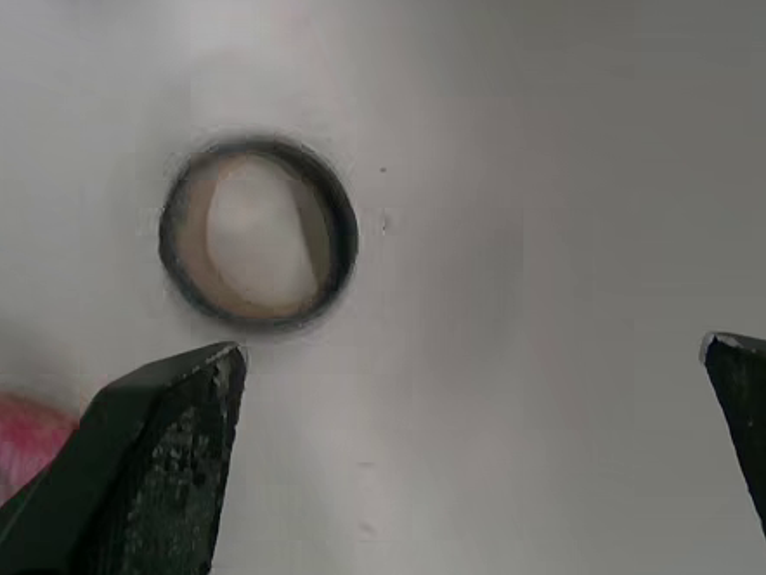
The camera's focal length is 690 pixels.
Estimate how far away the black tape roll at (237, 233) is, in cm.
15.8
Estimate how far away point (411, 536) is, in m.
0.166
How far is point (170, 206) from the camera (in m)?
0.151
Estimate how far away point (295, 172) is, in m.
0.146
